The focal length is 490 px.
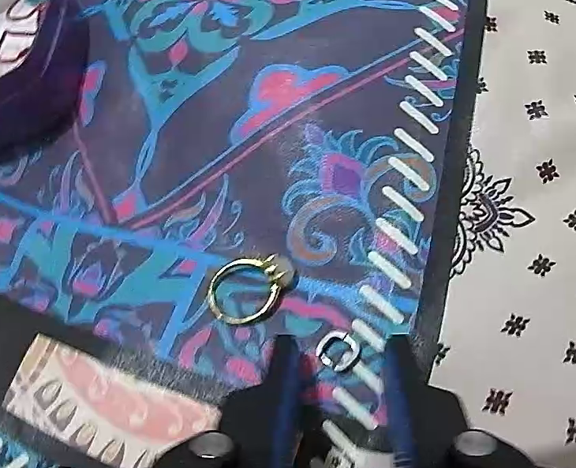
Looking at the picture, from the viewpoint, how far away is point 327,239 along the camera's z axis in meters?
0.14

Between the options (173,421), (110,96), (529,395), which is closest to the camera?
(529,395)

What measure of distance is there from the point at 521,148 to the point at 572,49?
0.05m

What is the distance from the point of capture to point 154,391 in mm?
126

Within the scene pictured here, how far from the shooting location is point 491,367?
0.11 meters

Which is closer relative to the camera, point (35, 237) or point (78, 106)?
point (35, 237)

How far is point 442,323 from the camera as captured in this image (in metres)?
0.12

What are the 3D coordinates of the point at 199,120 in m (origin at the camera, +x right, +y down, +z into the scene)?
(-0.031, -0.039, 0.164)

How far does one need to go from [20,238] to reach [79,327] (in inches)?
1.85

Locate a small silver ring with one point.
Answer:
(338, 350)

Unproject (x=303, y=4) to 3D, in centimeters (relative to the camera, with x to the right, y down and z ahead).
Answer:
(0.4, -8.6, 17.0)

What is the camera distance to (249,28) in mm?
168

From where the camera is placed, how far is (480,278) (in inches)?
4.93

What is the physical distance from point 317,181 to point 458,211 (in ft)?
0.14

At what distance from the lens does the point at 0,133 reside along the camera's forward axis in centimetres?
17.1

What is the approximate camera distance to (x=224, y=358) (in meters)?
0.13

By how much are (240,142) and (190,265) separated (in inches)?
1.70

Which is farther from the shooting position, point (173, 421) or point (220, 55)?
point (220, 55)

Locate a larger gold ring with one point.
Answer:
[245, 290]
